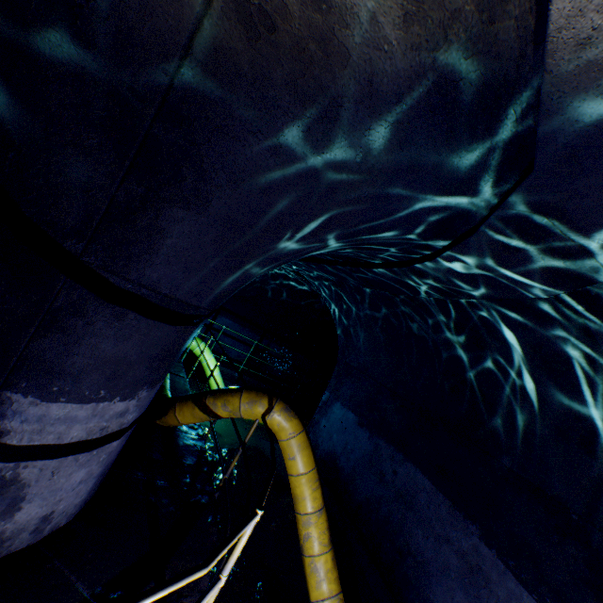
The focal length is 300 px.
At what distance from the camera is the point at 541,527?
3.27 meters

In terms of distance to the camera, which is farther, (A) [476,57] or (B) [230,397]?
(B) [230,397]

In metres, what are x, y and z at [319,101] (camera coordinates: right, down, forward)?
(0.09, -0.95, 1.44)

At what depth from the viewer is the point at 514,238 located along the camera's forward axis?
2.04 m

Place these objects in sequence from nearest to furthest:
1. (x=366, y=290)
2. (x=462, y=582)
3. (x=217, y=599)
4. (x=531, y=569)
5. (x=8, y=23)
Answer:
(x=8, y=23) → (x=531, y=569) → (x=217, y=599) → (x=462, y=582) → (x=366, y=290)

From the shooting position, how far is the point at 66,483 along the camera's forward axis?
2385 millimetres

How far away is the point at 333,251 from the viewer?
3.39 m

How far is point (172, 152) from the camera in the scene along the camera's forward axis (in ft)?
5.31

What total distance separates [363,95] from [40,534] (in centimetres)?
382

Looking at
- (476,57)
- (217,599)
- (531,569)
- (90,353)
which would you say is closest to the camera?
(476,57)

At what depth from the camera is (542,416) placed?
3463mm

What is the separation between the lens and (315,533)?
3.78m

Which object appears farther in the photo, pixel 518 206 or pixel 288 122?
pixel 518 206

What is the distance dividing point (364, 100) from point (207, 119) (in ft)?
2.54

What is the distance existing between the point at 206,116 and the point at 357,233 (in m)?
1.59

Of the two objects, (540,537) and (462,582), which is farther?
(462,582)

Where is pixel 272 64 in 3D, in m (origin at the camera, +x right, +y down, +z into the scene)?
(-0.13, -1.04, 1.33)

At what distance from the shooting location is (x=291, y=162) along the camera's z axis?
5.74 ft

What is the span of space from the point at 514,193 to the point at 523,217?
0.22 meters

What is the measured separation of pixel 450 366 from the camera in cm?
495

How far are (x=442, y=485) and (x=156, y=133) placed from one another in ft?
18.5

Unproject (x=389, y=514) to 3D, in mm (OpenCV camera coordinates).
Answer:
(1526, 3697, 5223)

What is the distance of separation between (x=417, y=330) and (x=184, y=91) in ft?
16.8
